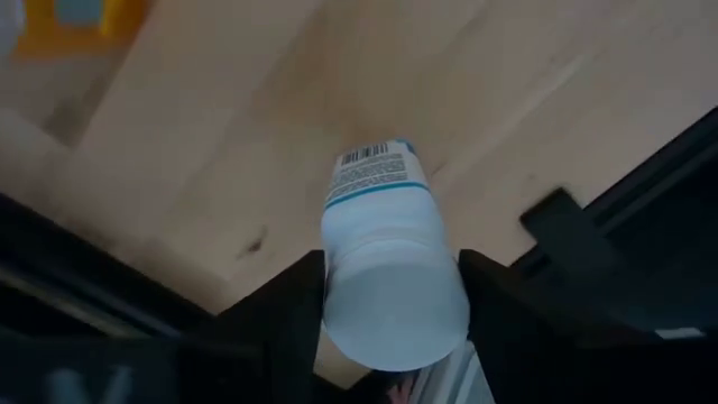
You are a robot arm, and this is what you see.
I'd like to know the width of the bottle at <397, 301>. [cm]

Something like 3.2 cm.

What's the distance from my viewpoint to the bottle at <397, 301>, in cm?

About 8.7 cm.

